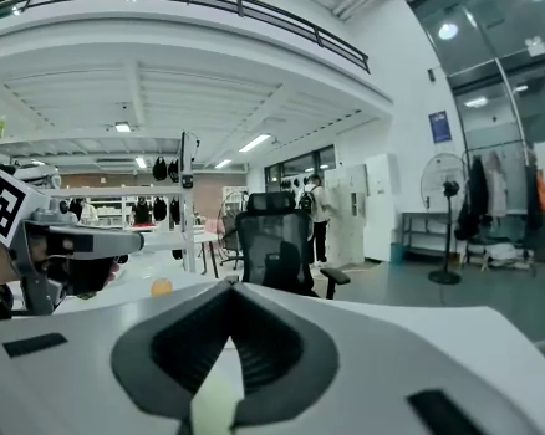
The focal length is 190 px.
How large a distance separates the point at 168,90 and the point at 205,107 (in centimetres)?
74.4

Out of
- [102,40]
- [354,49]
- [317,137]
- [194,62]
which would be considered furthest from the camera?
[317,137]

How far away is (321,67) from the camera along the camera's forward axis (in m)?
1.862

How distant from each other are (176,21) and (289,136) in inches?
147.47

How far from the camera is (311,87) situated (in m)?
2.009

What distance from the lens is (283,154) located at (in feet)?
17.114

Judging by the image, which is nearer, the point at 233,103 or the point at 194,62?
the point at 194,62

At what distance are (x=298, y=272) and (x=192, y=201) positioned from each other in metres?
0.902

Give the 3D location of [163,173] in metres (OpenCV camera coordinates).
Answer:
(-1.092, -0.437, 1.647)

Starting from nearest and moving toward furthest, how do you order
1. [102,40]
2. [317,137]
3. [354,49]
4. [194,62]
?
[102,40], [194,62], [354,49], [317,137]

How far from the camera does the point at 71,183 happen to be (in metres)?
3.201

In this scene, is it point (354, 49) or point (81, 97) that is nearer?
point (81, 97)

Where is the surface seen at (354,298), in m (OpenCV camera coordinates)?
(0.882, 0.867, 1.951)

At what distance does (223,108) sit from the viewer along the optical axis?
105.96 inches

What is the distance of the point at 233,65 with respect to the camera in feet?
4.738

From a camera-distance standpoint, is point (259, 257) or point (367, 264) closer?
point (259, 257)

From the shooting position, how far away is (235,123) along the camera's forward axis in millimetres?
3374

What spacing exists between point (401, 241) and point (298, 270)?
7.929 ft

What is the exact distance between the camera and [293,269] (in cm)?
128.4

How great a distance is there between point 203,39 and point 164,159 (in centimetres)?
124.5

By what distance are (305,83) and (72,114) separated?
3.559m

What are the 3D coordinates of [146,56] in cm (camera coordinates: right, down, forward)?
(-105.3, -142.4, 104.3)

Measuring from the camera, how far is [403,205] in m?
2.922
